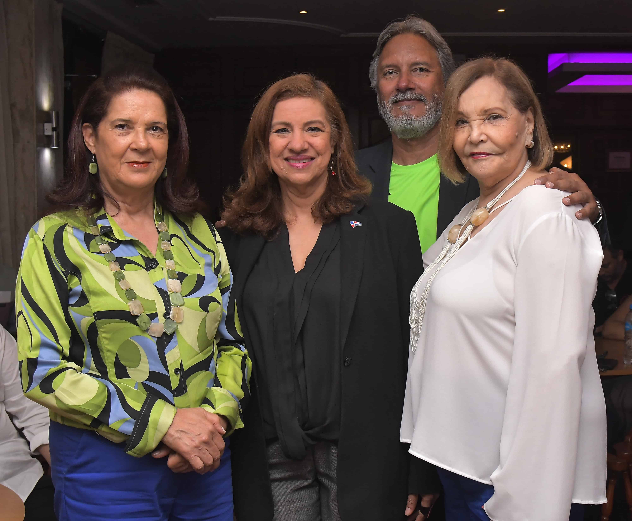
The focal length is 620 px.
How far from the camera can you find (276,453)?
192 cm

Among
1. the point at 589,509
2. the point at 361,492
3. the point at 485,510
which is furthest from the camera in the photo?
the point at 589,509

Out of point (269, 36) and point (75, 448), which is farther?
point (269, 36)

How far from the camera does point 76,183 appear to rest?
1.76 meters

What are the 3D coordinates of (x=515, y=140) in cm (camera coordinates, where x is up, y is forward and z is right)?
(34, 174, 56)

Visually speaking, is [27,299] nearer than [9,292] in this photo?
Yes

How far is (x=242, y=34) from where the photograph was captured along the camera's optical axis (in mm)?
6633

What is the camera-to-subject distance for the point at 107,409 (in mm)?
1528

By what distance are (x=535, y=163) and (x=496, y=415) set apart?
72 cm

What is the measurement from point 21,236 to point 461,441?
4033 millimetres

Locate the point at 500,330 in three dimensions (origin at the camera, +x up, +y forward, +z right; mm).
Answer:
(-178, 1566, 465)

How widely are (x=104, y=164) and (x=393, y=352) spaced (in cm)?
103

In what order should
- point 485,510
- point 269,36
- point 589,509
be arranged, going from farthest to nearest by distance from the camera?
1. point 269,36
2. point 589,509
3. point 485,510

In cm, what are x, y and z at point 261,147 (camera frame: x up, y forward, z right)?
(39, 214, -19)

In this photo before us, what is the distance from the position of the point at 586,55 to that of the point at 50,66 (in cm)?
567

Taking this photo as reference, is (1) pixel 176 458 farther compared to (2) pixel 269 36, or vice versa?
(2) pixel 269 36

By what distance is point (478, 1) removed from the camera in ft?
18.0

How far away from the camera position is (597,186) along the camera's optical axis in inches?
278

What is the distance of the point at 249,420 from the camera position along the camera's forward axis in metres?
1.92

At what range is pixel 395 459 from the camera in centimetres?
193

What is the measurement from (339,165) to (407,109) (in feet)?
2.14

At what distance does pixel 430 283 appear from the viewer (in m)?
1.82

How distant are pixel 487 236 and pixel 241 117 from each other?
20.2 feet
